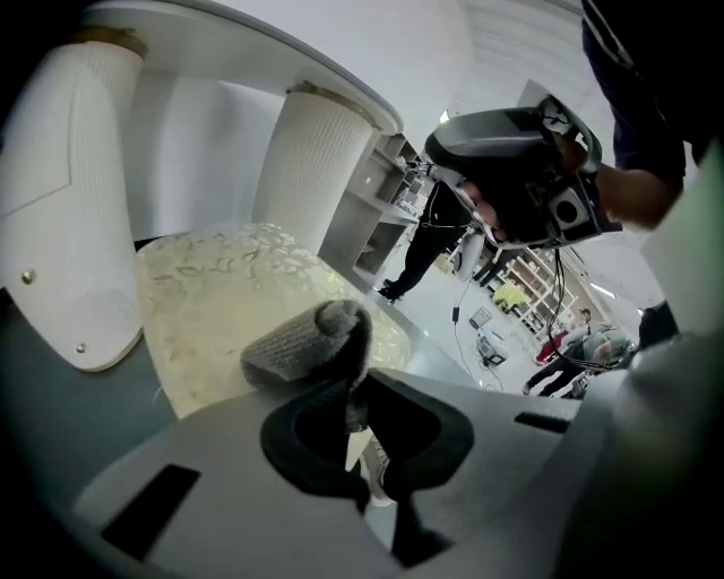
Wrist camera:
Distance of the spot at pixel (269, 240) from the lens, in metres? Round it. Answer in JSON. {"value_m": 0.24}
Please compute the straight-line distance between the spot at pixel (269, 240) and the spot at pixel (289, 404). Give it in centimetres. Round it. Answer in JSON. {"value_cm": 24}
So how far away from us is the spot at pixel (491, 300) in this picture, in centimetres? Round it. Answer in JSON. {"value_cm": 368}
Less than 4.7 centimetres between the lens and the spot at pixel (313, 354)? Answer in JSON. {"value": false}
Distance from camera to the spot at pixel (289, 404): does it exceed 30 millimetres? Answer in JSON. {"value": true}
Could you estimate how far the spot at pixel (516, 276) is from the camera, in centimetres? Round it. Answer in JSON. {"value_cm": 384}
